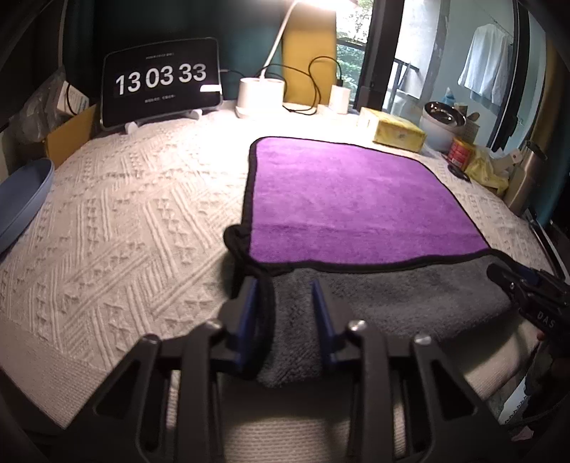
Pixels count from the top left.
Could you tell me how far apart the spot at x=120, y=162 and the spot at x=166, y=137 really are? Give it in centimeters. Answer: Approx. 8.8cm
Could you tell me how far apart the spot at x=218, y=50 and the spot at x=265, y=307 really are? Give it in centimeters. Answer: Approx. 50.4cm
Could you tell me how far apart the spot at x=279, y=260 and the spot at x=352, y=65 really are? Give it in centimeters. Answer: Approx. 266.4cm
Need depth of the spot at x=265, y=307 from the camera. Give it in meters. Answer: Approx. 0.107m
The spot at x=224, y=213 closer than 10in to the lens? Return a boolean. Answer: True
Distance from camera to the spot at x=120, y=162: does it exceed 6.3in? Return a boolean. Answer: True
